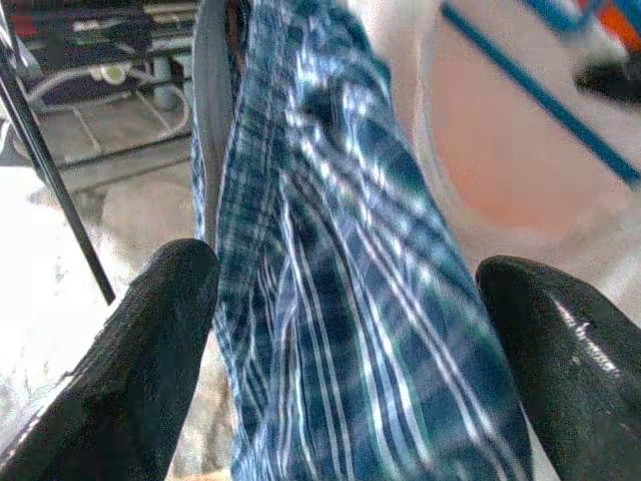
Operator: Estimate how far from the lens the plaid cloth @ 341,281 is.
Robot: The plaid cloth @ 341,281 lies at roughly 5.4 inches from the camera.
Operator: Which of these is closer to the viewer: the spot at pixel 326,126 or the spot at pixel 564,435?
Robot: Between the spot at pixel 564,435 and the spot at pixel 326,126, the nearer to the camera turns out to be the spot at pixel 564,435.
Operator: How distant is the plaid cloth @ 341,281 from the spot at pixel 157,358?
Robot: The actual distance between the spot at pixel 157,358 and the plaid cloth @ 341,281 is close to 3.1 inches.
